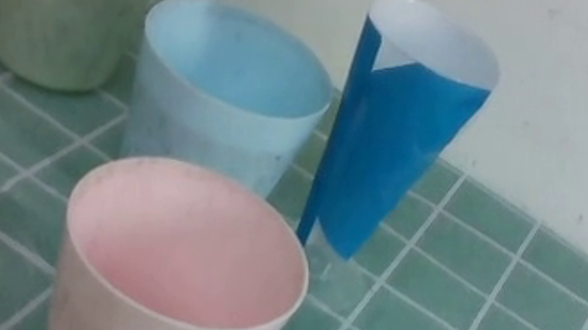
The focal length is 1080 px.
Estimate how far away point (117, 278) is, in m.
0.379
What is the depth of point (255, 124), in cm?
39.7
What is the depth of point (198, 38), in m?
0.434
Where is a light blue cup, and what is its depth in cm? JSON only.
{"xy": [226, 124], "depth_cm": 39.6}
